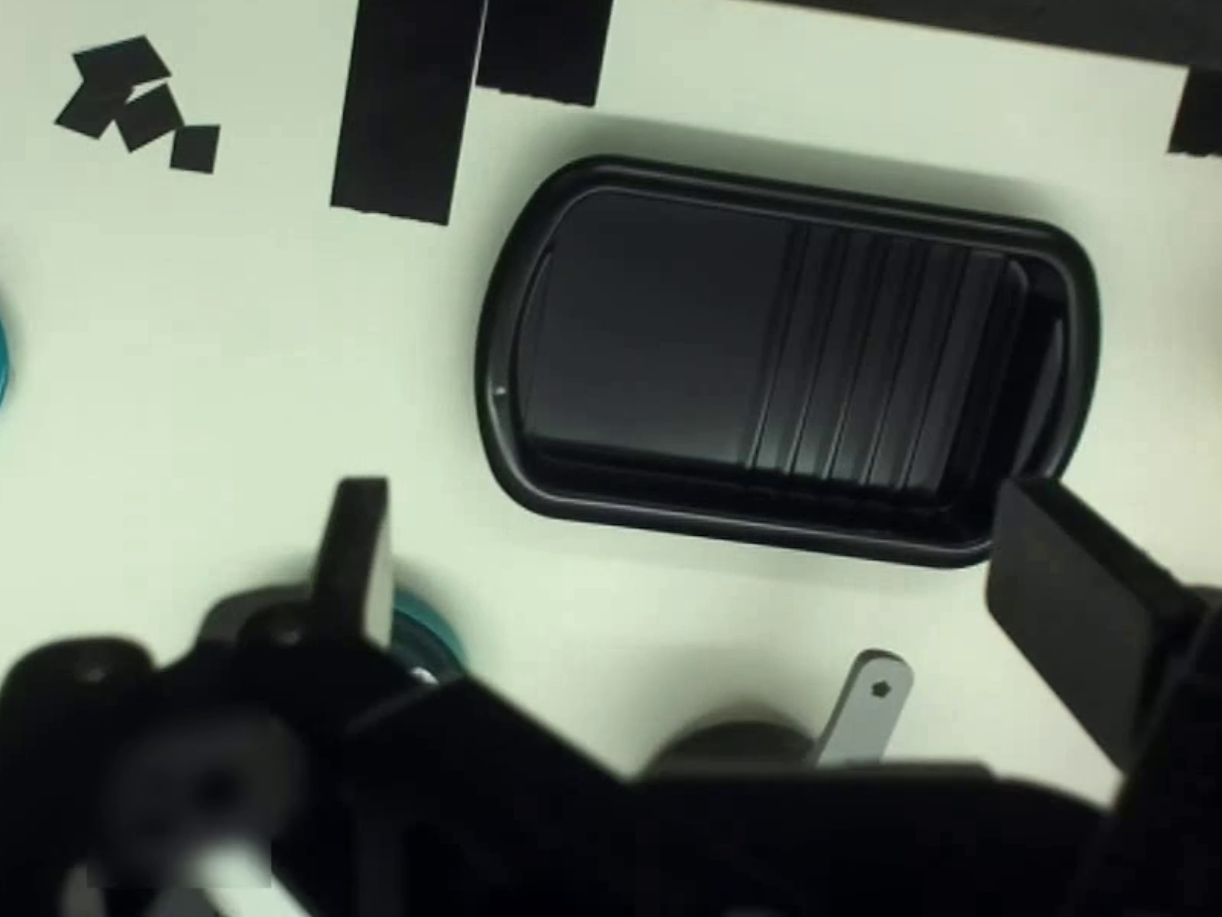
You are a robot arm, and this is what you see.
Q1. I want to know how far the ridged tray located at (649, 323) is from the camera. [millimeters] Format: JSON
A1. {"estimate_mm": 480}

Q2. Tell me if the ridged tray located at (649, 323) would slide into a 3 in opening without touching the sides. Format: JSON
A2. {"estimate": false}

